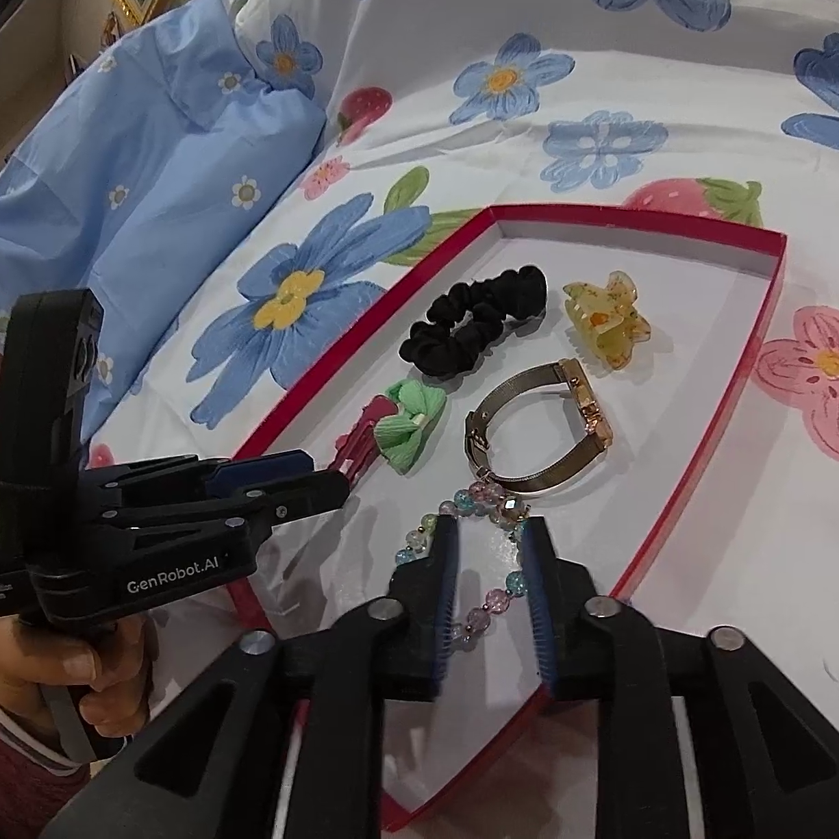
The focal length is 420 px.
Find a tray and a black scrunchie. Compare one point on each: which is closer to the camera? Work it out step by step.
Tray: pixel (707, 281), depth: about 18.9 cm
Black scrunchie: pixel (516, 293), depth: about 21.6 cm
Comparison: 18.9 < 21.6
Closer to the camera: tray
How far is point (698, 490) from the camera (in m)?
0.136
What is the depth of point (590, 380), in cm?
18.5
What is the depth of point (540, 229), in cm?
26.8
